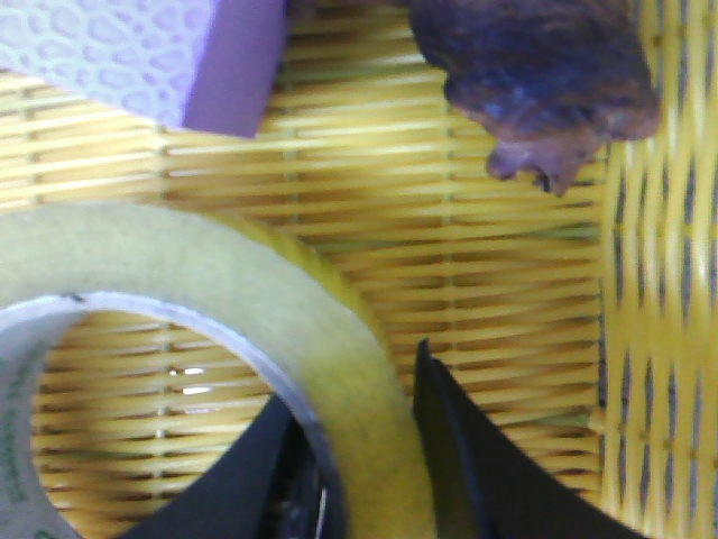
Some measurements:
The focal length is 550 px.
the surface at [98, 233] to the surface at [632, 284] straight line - 4.4 inches
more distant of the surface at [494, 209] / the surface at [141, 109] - the surface at [494, 209]
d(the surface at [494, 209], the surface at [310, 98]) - 2.1 inches
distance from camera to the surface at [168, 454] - 5.7 inches
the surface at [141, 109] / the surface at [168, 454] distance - 3.9 inches
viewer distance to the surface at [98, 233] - 3.4 inches
